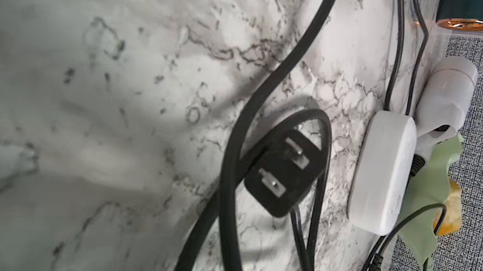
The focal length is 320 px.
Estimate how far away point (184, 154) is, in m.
0.09
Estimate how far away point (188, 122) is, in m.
0.09
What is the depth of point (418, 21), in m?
0.35
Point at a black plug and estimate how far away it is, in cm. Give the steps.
Position in the image: (288, 168)
Endpoints: (258, 202), (311, 142)
Apparent size = sqrt((311 - 258)^2 + (202 - 142)^2) = 80 px
True size ≈ 2.7 cm
Distance = focal length * true size / apparent size = 320 * 2.7 / 80 = 10.8 cm
